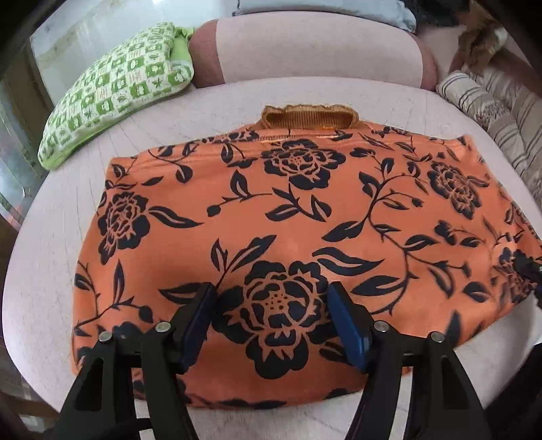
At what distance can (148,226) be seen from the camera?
142 millimetres

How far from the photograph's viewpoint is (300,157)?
7.03 inches

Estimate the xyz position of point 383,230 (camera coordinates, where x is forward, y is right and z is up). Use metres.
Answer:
(0.129, 0.078, 0.001)

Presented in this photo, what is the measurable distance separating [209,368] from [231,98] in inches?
16.63

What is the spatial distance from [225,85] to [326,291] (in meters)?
0.524

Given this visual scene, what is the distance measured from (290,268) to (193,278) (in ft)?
0.198

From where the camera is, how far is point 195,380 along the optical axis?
0.086 metres

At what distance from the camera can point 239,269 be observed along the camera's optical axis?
4.90 inches

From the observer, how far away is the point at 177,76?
13.38 inches

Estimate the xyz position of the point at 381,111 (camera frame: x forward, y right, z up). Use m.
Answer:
(0.275, 0.189, 0.206)

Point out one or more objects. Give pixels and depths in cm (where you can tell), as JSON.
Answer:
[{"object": "pink backrest cushion", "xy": [322, 47]}, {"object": "pale quilted seat", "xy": [50, 270]}, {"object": "orange garment", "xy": [288, 210], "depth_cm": 14.8}, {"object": "green checked pillow", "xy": [118, 98], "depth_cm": 30.9}]

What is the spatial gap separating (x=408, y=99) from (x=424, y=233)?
419 millimetres

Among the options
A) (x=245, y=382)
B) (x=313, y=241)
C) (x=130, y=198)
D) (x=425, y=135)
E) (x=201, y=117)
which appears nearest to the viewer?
(x=245, y=382)

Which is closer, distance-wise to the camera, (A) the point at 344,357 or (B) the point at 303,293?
(A) the point at 344,357

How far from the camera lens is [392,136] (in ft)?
0.645

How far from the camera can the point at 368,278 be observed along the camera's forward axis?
0.108 meters

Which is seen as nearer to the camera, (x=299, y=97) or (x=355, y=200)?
(x=355, y=200)

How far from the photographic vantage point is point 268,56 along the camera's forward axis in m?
0.395
